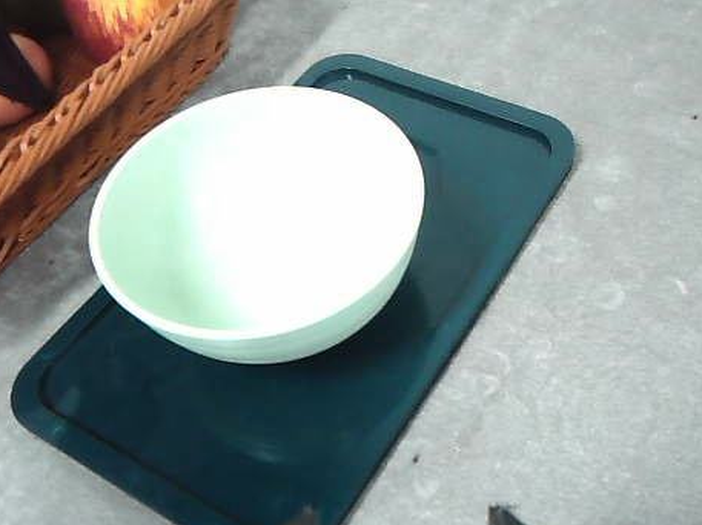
Side to side, the width of the bowl at 255,224 is about 12.9cm.
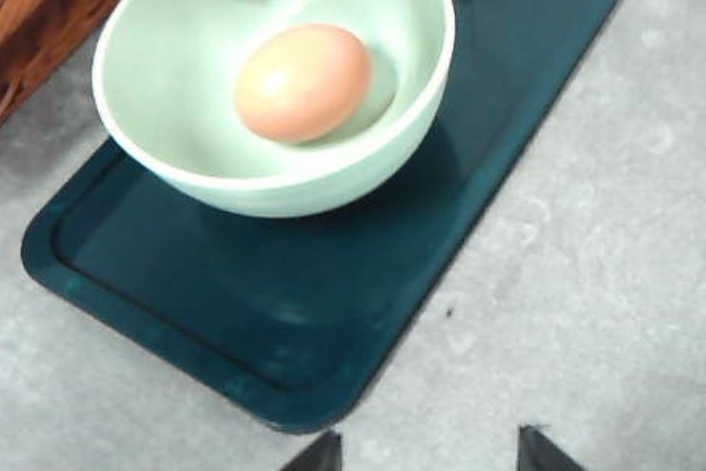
Side to side, the width of the tan egg at 306,81 is about 5.6cm.
